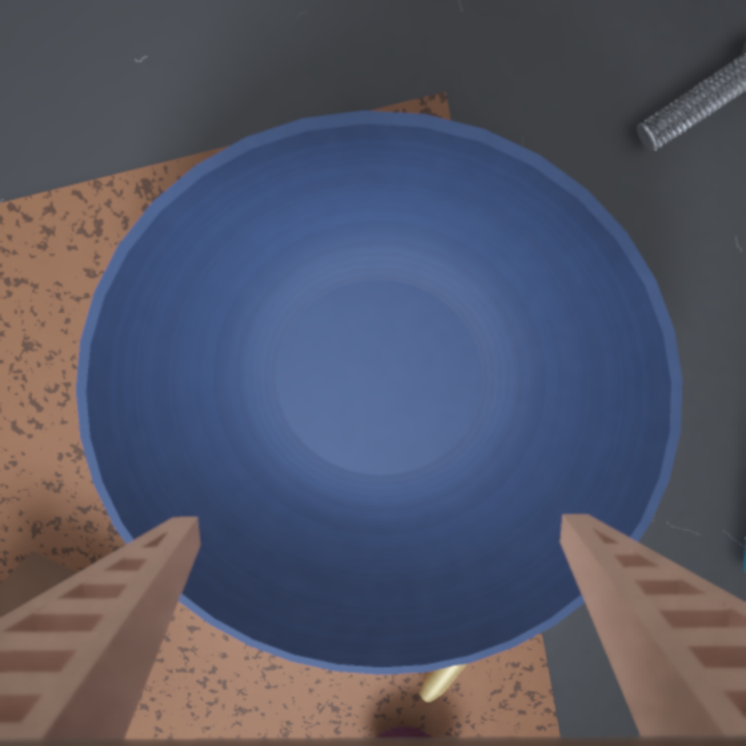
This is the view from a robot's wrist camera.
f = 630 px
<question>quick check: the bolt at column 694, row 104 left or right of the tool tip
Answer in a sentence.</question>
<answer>To grasp the bolt at column 694, row 104, the jaws have to slide right.</answer>
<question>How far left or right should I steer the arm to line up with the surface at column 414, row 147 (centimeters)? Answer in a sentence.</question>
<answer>Compared with the fingertips, the surface at column 414, row 147 sits off to the side by 0.9 cm right.</answer>
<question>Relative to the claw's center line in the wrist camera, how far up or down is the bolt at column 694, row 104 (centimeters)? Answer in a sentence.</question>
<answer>In end-effector coordinates, the vertical delta from the gripper's pointing axis to the bolt at column 694, row 104 is 8.3 cm up.</answer>
